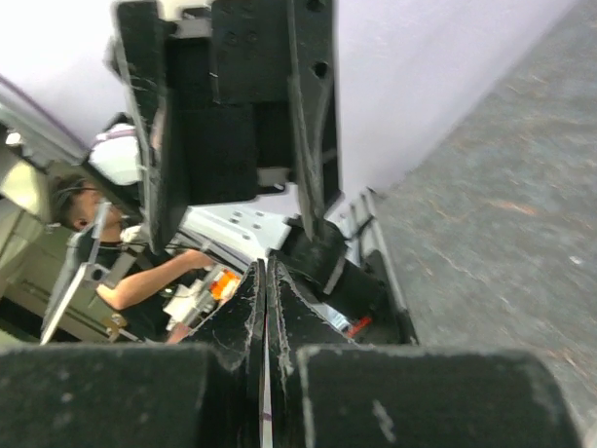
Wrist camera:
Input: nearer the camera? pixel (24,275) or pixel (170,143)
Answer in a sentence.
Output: Pixel (24,275) and pixel (170,143) differ in depth, and the closer of them is pixel (170,143).
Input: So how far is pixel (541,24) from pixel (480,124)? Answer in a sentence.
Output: As the crow flies, pixel (541,24) to pixel (480,124) is 22.7 centimetres.
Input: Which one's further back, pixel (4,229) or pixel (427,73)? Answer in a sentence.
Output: From the camera's viewpoint, the farther of pixel (4,229) and pixel (427,73) is pixel (4,229).
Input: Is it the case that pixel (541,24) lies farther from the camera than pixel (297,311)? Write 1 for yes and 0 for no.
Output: 1
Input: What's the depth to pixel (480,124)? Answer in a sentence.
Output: Looking through the camera, pixel (480,124) is about 61.1 centimetres away.
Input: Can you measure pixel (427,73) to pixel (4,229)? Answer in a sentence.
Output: A straight line from pixel (427,73) to pixel (4,229) would be 469.0 centimetres long.
